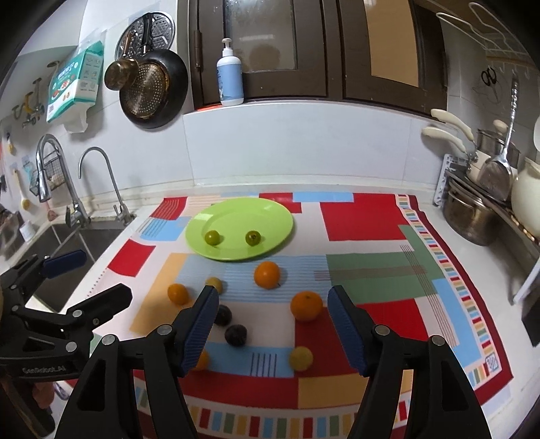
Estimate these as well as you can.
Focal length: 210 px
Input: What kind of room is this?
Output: A kitchen
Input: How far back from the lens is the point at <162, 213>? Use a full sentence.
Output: The depth of the point at <162, 213> is 50.1 centimetres.
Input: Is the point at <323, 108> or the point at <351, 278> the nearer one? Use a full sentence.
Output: Looking at the point at <323, 108> and the point at <351, 278>, the camera sits closer to the point at <351, 278>.
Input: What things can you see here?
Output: There is a green plate, several round fruit-like items, hanging pans, pots, a sink with taps, a white and blue bottle, and dark cupboards.
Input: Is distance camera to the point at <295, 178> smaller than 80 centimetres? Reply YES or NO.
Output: YES
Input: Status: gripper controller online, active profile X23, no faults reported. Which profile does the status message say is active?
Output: X23
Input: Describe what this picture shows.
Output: Black robot gripper fingers reach over a colourful patterned surface in a kitchen, where round fruit-like items are scattered around and on a green plate.
